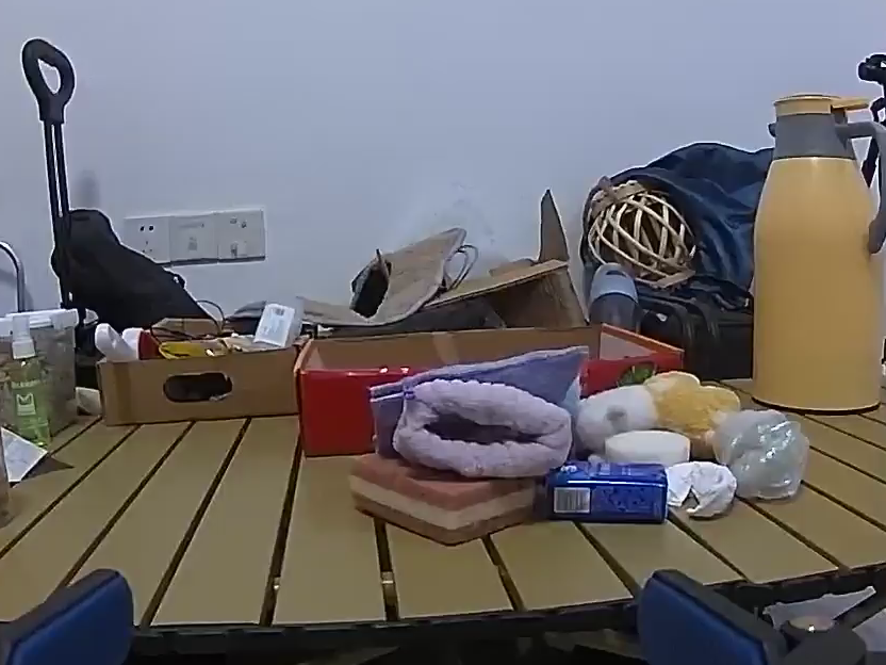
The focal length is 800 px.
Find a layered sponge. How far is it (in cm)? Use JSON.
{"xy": [449, 506], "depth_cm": 44.3}
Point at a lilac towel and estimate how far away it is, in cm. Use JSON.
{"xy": [481, 428], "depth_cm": 47.1}
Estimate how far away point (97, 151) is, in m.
1.339
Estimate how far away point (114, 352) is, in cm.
76.3
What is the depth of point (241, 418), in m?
0.816
